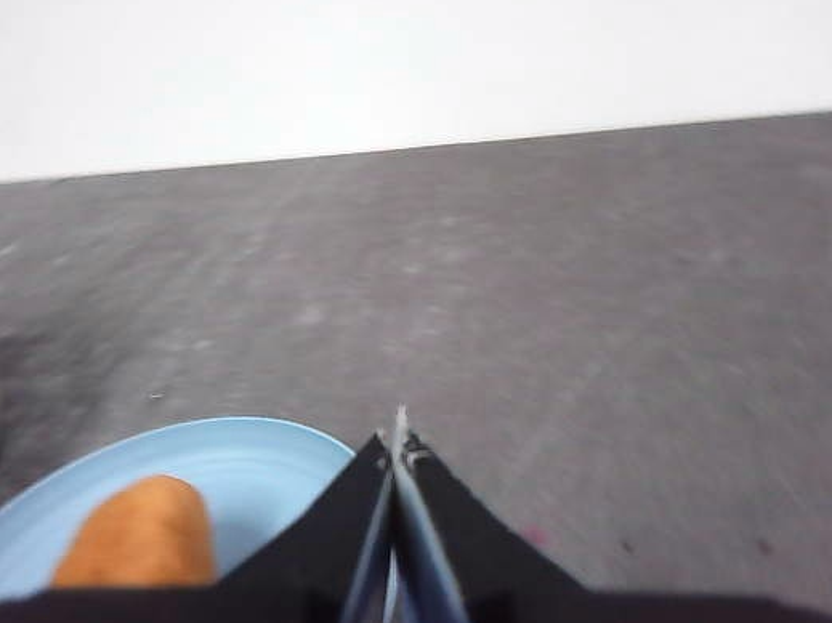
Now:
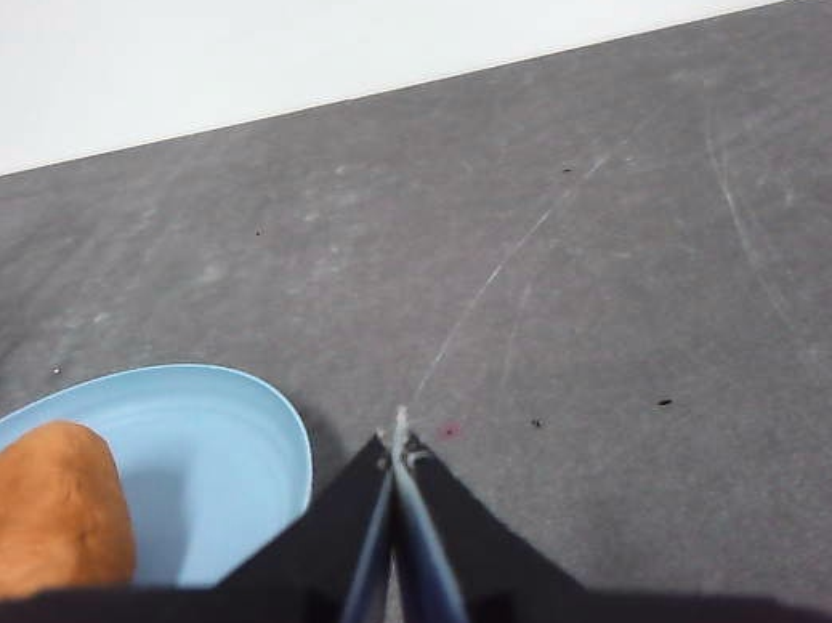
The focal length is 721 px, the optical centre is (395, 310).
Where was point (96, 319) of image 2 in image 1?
[198, 346]
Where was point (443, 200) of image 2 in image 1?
[548, 273]
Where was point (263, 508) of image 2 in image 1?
hidden
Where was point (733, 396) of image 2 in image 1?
out of view
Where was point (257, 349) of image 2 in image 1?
[348, 407]
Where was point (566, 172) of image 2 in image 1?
[681, 262]
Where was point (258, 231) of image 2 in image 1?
[360, 276]
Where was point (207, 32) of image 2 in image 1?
[334, 65]
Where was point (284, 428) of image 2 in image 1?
hidden
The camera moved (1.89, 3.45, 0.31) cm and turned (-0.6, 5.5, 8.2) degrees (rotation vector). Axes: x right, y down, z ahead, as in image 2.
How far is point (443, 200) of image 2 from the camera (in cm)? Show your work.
In image 1: (548, 273)
Lens distortion: small
Without the rotation = (548, 273) rotated by (0.6, -5.5, -8.2) degrees = (470, 250)
Shift in y = 250 - 200 = 50 px
Pixels from centre = 250 - 310 = -60 px
Depth = (focal length × move down - pixels from centre × move ahead) / shift = (721 × 3.45 - (-60) × 0.31) / 50 = (2487.45 - (-18.6)) / 50 = 2506.05 / 50 = 50.1 cm
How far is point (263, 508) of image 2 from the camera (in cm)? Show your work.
In image 1: hidden, so can't triangulate
Depth by eye ≈ 29.2 cm
